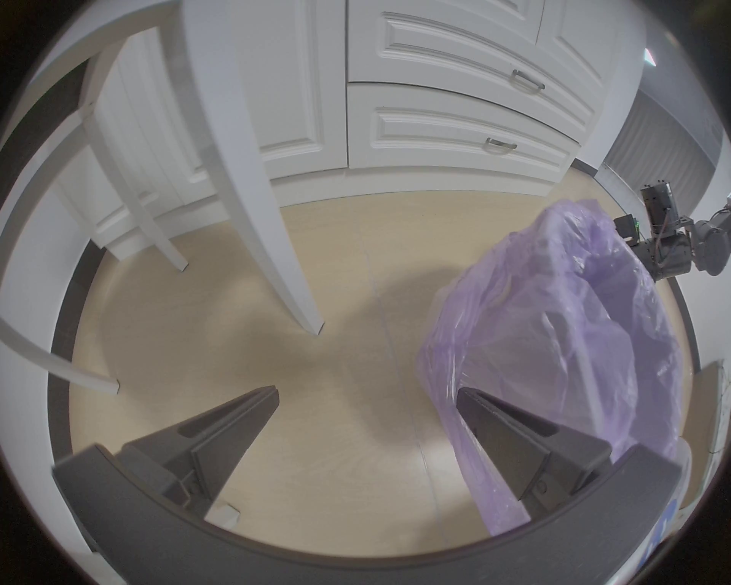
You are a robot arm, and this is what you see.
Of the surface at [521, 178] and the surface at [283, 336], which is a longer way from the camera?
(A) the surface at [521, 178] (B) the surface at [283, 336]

A

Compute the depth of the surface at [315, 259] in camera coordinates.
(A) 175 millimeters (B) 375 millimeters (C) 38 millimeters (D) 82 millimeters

B

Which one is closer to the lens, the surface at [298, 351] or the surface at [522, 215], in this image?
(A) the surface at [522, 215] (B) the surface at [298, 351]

B

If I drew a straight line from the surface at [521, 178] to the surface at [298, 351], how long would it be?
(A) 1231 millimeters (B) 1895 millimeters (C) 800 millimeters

C

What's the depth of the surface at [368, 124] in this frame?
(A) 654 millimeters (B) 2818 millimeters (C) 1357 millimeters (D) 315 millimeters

D

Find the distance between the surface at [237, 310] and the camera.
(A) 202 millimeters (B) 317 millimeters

B

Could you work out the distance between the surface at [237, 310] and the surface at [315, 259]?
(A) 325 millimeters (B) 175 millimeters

B

